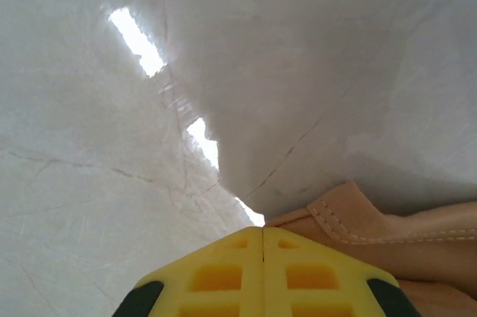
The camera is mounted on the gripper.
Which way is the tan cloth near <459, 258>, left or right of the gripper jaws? right
